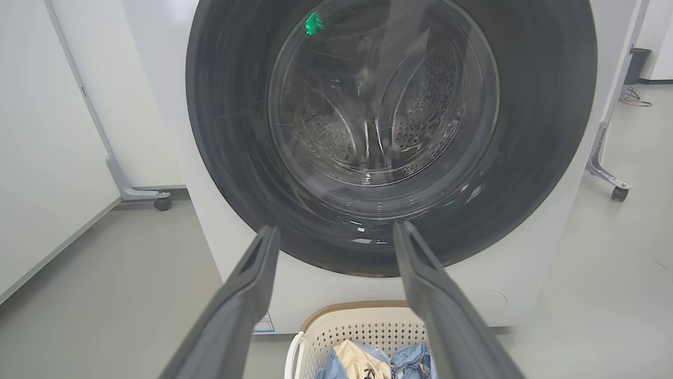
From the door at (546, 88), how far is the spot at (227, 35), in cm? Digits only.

35

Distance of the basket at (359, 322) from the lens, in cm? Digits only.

48

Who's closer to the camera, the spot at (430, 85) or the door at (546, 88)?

door at (546, 88)

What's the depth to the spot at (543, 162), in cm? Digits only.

35

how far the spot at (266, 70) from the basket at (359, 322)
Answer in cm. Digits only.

40

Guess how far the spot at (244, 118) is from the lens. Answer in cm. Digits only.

35

